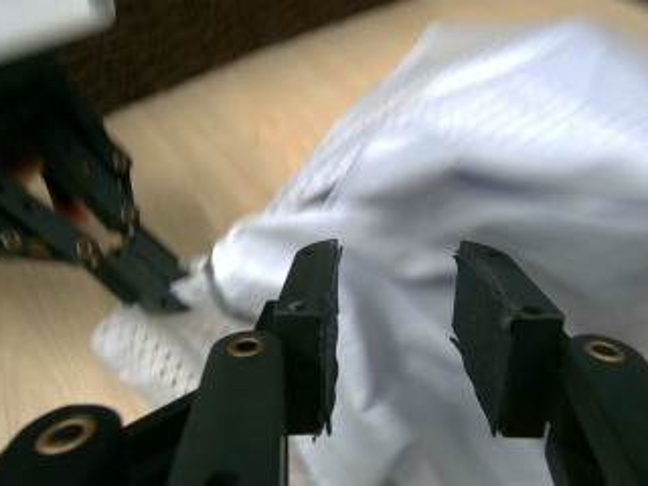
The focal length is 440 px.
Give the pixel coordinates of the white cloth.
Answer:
(555, 152)

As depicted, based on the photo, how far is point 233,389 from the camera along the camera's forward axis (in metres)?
0.06

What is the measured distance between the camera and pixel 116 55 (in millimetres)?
307

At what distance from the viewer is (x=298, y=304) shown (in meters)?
0.07

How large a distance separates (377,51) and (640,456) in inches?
14.18

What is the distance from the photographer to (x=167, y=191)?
0.935ft

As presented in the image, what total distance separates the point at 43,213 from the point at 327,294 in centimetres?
13.9

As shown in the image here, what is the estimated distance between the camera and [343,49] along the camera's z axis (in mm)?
361

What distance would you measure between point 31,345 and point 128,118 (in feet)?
0.57

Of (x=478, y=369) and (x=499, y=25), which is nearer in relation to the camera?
(x=478, y=369)

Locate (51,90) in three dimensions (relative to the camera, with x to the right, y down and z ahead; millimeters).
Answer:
(-103, -58, 173)

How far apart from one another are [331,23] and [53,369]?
328 mm

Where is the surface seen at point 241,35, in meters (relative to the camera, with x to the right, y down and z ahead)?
(-0.063, -0.161, 0.345)

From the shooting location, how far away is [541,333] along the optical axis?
2.67 inches

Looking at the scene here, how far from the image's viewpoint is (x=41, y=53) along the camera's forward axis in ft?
0.52

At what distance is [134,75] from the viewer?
1.064ft

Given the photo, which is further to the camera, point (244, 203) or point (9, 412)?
point (244, 203)

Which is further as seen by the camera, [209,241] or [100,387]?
[209,241]
